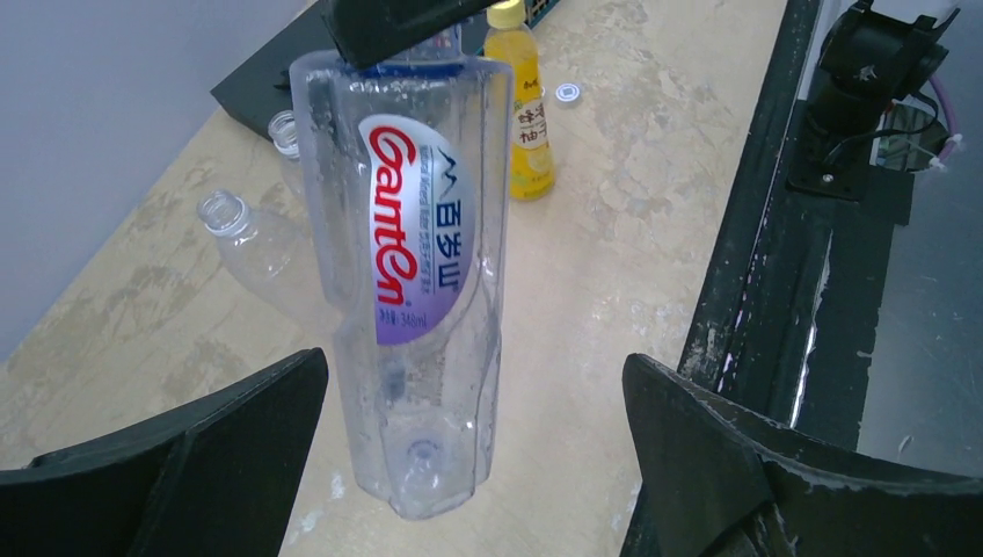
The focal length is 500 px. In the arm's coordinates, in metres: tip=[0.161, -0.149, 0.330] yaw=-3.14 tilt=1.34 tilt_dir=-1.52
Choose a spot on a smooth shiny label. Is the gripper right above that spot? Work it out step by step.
Smooth shiny label: at (421, 197)
Going straight down, the gripper lands at: (553, 487)
Gap right in the image ≈ -0.007 m
Gap up in the image ≈ 0.033 m
Image right, in the arm's axes = (cos(yaw), sin(yaw)) = (cos(-3.14), sin(-3.14)) = (-1.000, -0.002)
Image up, in the arm's axes = (-sin(yaw), cos(yaw)) = (0.002, -1.000)
Move = gap right * image right + gap up * image up = -0.007 * (-1.000, -0.002) + 0.033 * (0.002, -1.000) = (0.007, -0.033) m
Goal = tip + move = (0.161, -0.149) + (0.007, -0.033) = (0.168, -0.182) m
Length of the move = sqrt(0.007^2 + (-0.033)^2) = 0.034 m
Lined up (within 0.02 m)? 0.034 >= 0.02, so no
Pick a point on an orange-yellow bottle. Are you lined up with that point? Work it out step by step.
Orange-yellow bottle: at (510, 43)
Going straight down, the gripper lands at: (553, 487)
Gap right in the image ≈ -0.006 m
Gap up in the image ≈ 0.317 m
Image right, in the arm's axes = (cos(yaw), sin(yaw)) = (cos(-3.14), sin(-3.14)) = (-1.000, -0.002)
Image up, in the arm's axes = (-sin(yaw), cos(yaw)) = (0.002, -1.000)
Move = gap right * image right + gap up * image up = -0.006 * (-1.000, -0.002) + 0.317 * (0.002, -1.000) = (0.007, -0.317) m
Goal = tip + move = (0.161, -0.149) + (0.007, -0.317) = (0.168, -0.466) m
Length of the move = sqrt(0.007^2 + (-0.317)^2) = 0.317 m
Lined up (within 0.02 m)? 0.317 >= 0.02, so no
